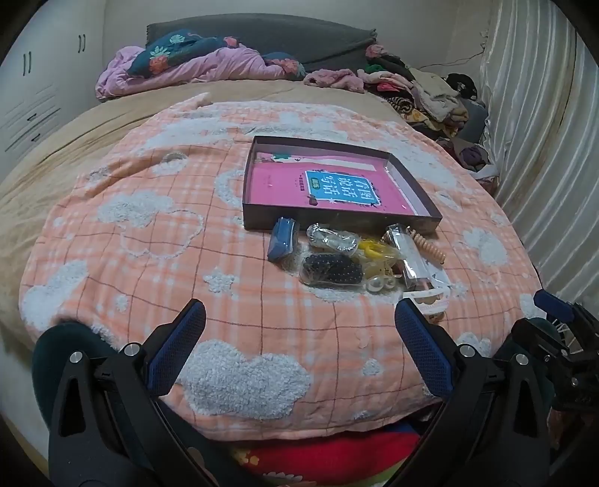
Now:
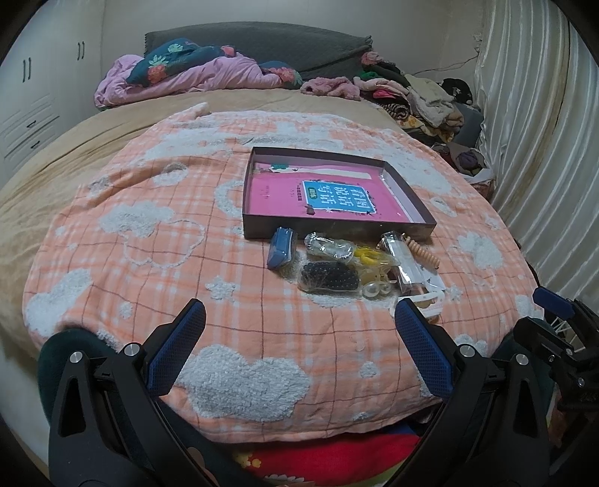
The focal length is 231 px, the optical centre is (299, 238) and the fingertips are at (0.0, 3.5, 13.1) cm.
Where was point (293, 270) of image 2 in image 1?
[295, 262]
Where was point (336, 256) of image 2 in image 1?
[339, 248]
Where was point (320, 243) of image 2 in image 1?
[323, 235]
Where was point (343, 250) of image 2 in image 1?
[347, 242]
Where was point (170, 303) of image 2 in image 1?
[167, 296]
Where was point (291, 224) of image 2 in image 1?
[292, 215]
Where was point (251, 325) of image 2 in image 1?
[250, 320]
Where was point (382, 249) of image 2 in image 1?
[386, 242]
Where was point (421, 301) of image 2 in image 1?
[427, 297]
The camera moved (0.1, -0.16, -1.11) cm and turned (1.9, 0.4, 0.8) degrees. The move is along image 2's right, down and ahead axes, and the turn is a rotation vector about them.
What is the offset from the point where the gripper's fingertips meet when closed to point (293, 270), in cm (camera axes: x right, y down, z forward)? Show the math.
Same point in image 1: (295, 262)
Lens distortion: small
Corrected for the turn = (295, 262) rotated by (-1.9, -0.4, -0.8) degrees = (294, 270)
Shift in x = 294 - 293 = 1 px, too small to triangulate
Depth ≈ 28.3 cm
Right of the camera = (x - centre x) * depth / focal length = (293 - 299) * 28.3 / 231 = -0.7 cm
Down from the camera = (y - centre y) * depth / focal length = (270 - 238) * 28.3 / 231 = 3.9 cm
From the fingertips = (right, down, depth) - fingertips = (-0.7, 3.9, 28.3) - (0.0, 3.5, 13.1) = (-0.7, 0.4, 15.2) cm
Between the fingers? no
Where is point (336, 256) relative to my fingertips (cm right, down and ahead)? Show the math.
Same point in image 1: (339, 248)
Lens distortion: small
Corrected for the turn = (339, 248) rotated by (-1.9, -0.4, -0.8) degrees = (338, 255)
Shift in x = 338 - 336 = 2 px, too small to triangulate
Depth ≈ 26.4 cm
Right of the camera = (x - centre x) * depth / focal length = (336 - 299) * 26.4 / 231 = 4.2 cm
Down from the camera = (y - centre y) * depth / focal length = (256 - 238) * 26.4 / 231 = 2.1 cm
From the fingertips = (right, down, depth) - fingertips = (4.2, 2.1, 26.4) - (0.0, 3.5, 13.1) = (4.2, -1.4, 13.3) cm
Between the fingers? no
